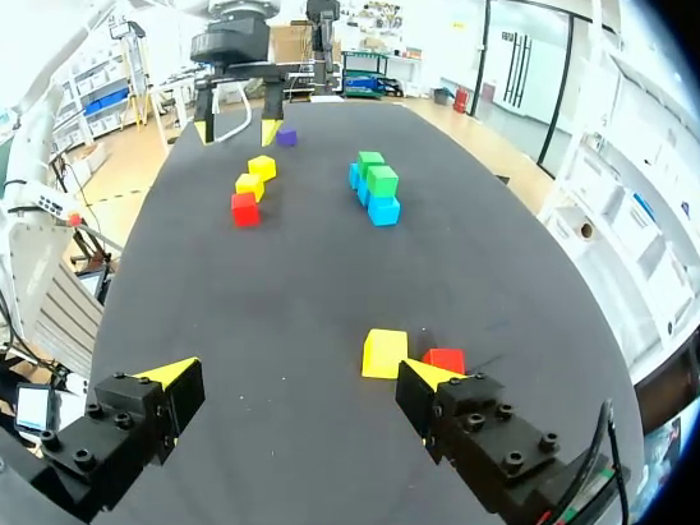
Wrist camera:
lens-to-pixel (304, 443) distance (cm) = 16.6
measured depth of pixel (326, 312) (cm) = 24.8
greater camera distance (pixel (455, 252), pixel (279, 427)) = pixel (455, 252)
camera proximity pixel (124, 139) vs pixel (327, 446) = pixel (327, 446)
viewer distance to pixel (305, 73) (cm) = 288.0
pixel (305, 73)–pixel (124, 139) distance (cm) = 261.2
